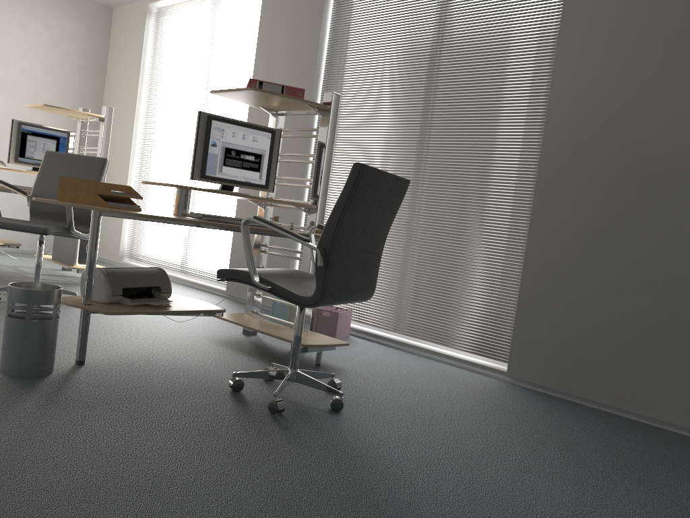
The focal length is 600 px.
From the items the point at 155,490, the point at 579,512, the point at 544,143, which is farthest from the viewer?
the point at 544,143

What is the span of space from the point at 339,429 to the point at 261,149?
1.80m

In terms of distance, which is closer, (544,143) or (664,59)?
(664,59)

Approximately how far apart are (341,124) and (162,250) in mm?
2856

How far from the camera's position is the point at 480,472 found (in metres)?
2.11

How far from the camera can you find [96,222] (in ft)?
8.88

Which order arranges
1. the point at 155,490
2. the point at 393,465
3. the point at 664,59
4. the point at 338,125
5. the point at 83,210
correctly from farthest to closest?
the point at 338,125 > the point at 83,210 > the point at 664,59 > the point at 393,465 > the point at 155,490

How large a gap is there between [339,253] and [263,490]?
98cm

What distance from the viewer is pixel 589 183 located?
11.0 ft

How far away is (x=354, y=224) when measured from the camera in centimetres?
243

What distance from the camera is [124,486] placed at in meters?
1.66

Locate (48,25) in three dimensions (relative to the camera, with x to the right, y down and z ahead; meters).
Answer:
(-3.29, -2.59, 6.64)

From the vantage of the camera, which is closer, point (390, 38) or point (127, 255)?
point (390, 38)

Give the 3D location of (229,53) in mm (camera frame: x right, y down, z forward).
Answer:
(-1141, -2027, 5902)

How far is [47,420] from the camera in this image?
205 centimetres

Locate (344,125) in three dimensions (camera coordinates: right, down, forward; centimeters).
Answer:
(0, -105, 469)

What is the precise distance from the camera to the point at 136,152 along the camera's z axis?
266 inches

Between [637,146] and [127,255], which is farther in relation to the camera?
[127,255]

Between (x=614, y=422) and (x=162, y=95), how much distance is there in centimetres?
549

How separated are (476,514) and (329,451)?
0.56 m

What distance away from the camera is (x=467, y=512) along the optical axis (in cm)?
178

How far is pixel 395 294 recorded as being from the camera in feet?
14.0

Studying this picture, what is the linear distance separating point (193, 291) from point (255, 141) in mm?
2495
